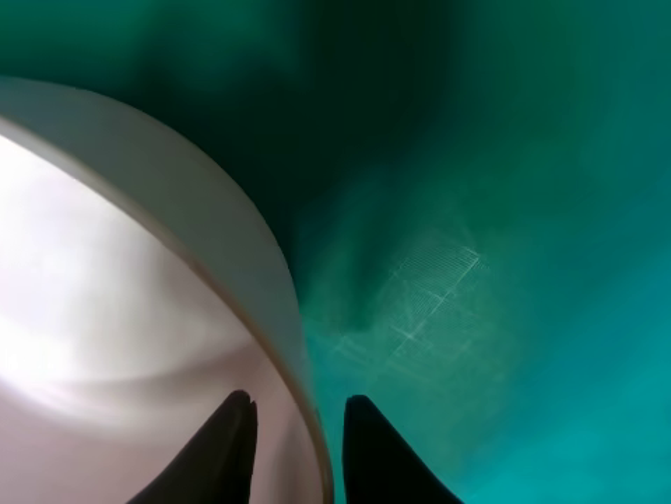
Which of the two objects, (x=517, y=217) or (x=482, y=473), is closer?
(x=517, y=217)

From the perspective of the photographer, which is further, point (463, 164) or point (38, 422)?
point (38, 422)

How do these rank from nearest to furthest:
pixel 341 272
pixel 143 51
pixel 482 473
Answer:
pixel 143 51 → pixel 341 272 → pixel 482 473

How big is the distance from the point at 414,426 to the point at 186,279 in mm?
73

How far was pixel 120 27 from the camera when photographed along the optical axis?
8.0cm

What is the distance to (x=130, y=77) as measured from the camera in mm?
85

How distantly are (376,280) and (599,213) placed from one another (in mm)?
46

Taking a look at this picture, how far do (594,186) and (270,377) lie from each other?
0.082 metres

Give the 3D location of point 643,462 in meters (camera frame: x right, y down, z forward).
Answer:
(0.081, 0.056, 0.126)

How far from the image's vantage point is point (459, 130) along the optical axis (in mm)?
87

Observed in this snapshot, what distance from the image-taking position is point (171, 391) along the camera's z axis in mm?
120

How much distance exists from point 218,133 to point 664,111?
8.0cm

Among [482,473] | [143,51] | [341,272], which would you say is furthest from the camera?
[482,473]

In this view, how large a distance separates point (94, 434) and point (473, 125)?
126mm

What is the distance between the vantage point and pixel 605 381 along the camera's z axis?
0.371 ft

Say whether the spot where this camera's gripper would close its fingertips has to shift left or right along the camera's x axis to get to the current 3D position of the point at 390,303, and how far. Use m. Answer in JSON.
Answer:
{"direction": "right", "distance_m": 0.021}

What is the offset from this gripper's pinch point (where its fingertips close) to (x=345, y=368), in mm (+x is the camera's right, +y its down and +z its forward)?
(11, -4, 22)

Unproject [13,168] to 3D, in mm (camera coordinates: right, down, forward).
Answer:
(-71, -18, 94)

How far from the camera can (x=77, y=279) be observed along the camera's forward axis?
0.351 feet

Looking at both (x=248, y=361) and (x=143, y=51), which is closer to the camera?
(x=143, y=51)

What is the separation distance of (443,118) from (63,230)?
0.088 meters

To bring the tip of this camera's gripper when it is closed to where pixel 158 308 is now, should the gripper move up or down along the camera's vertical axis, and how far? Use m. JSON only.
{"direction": "up", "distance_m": 0.020}

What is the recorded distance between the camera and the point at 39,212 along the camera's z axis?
0.327 ft

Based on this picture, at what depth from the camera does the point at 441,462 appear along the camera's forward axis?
0.432 ft

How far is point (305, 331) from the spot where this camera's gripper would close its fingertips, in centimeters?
2.2

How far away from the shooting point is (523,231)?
9.5cm

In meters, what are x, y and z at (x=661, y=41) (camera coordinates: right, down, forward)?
(0.053, -0.034, 0.077)
